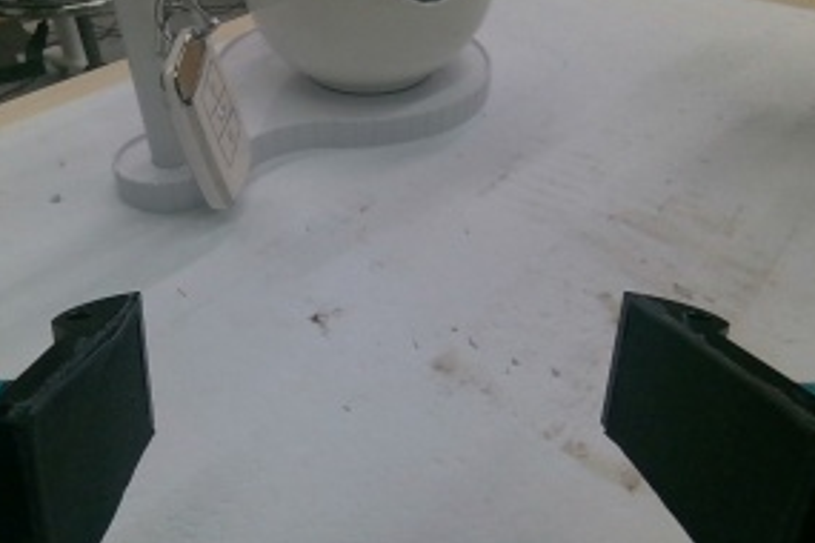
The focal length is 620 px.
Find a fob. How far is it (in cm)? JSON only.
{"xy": [207, 124], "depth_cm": 26.1}
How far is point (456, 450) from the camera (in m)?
0.198
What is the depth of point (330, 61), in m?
0.321
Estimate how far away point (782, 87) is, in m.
0.380
